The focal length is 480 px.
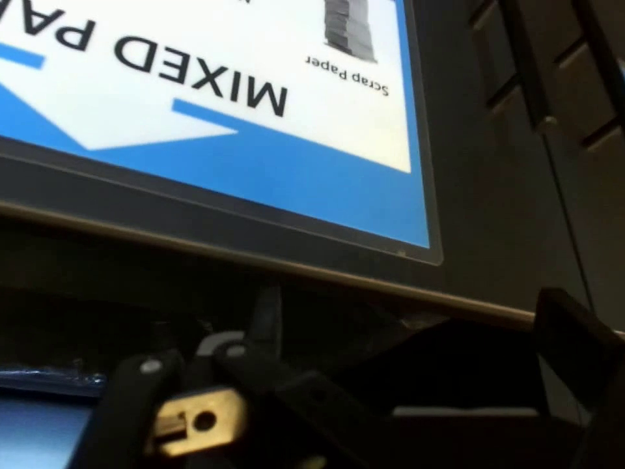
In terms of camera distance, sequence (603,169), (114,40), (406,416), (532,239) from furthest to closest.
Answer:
1. (603,169)
2. (532,239)
3. (114,40)
4. (406,416)

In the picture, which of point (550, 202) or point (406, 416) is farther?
point (550, 202)

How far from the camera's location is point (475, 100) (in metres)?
0.28

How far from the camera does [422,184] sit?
0.23m

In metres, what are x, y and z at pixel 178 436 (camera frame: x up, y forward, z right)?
(-0.047, 0.110, -0.031)

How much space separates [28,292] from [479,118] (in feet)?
1.51

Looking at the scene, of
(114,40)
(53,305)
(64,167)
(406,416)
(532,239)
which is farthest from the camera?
(53,305)

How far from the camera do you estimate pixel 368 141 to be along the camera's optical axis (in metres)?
0.23

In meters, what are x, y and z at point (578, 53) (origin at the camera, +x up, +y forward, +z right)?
(0.128, 0.337, 0.188)

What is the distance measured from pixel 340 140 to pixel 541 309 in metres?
0.11

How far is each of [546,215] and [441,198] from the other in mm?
72

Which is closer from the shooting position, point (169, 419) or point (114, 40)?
point (169, 419)

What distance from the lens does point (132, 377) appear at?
103 mm

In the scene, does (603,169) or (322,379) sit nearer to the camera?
(322,379)

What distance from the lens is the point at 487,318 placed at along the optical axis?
0.22 meters

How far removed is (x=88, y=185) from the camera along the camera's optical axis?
16.2 cm

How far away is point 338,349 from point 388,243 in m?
0.18

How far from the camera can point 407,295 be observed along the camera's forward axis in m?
0.20

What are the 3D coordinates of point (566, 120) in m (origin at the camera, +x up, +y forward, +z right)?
(0.076, 0.314, 0.168)

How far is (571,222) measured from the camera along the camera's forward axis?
26.6cm

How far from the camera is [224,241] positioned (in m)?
0.17

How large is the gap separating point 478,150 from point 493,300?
0.09 meters

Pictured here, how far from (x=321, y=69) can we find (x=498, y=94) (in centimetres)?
11.5
